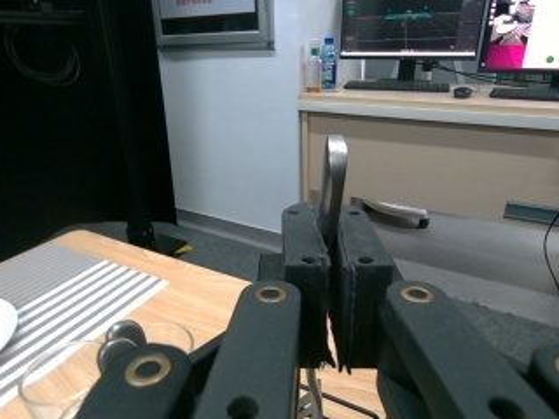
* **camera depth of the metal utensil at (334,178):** 89 mm
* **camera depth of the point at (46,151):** 1577 mm
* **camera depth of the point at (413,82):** 1598 mm
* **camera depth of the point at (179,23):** 1646 mm
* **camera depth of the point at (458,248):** 1783 mm
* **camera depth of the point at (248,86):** 1614 mm
